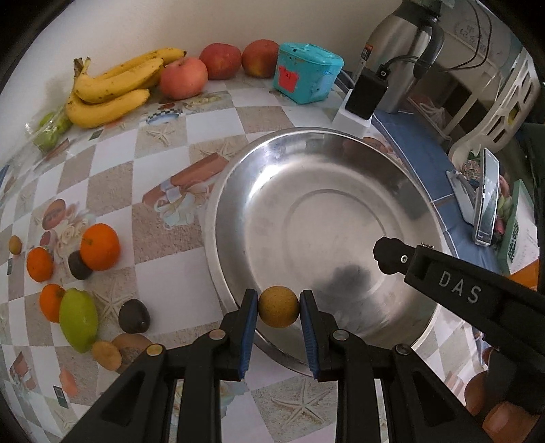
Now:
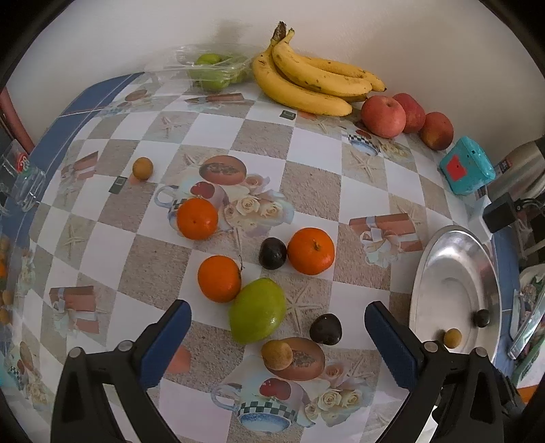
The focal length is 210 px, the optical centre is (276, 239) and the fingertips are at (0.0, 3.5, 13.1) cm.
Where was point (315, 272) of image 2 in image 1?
[109, 265]
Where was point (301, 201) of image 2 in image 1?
[101, 206]
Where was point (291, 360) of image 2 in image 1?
[118, 357]
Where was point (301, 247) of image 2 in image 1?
[82, 249]
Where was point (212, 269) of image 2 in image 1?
[43, 298]
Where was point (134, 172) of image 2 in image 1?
[11, 251]
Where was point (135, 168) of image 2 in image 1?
[10, 248]
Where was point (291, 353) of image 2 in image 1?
[116, 351]
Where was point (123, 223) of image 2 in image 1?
[18, 293]
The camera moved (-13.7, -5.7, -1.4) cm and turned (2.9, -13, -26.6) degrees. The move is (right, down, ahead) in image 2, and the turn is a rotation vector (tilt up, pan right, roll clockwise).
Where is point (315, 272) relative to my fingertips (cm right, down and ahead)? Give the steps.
Same point in image 1: (109, 265)
Lens distortion: too large to triangulate
Depth: about 16.8 cm
Right of the camera: about 3.3 cm
Down from the camera: about 2.7 cm
Offset = (right, down, depth) - fingertips = (3.3, 2.7, 16.8) - (0.0, 3.5, 13.1) = (3.3, -0.8, 3.7) cm
Between the fingers? no
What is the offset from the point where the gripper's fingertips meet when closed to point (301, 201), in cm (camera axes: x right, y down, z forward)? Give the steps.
Same point in image 1: (101, 206)
Lens distortion: too large to triangulate
Depth: about 21.2 cm
Right of the camera = (x - centre x) * depth / focal length = (301 - 276) * 21.2 / 210 = 2.5 cm
Down from the camera = (y - centre y) * depth / focal length = (201 - 239) * 21.2 / 210 = -3.8 cm
Offset = (right, down, depth) - fingertips = (2.5, -3.8, 21.2) - (0.0, 3.5, 13.1) = (2.5, -7.3, 8.1) cm
Between the fingers? no
